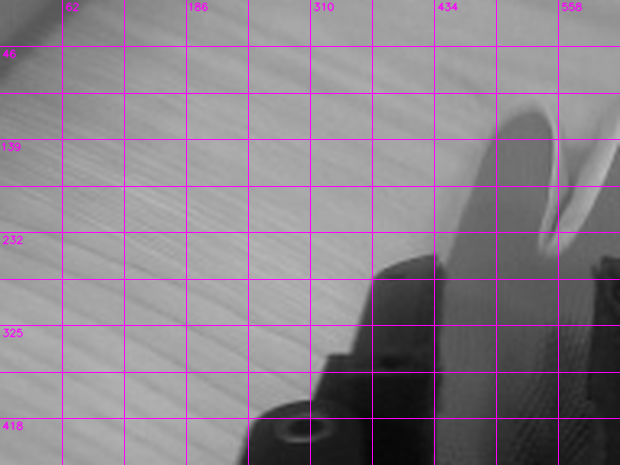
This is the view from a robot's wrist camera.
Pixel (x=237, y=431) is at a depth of 0.168 meters.
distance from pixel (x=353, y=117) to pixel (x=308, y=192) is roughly 0.029 meters
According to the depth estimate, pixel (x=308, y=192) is 0.203 meters from the camera.
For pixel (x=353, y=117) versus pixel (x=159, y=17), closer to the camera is pixel (x=353, y=117).
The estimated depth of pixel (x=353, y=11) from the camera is 0.242 meters.
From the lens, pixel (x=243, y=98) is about 0.229 meters away.
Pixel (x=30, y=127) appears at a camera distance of 0.240 meters.
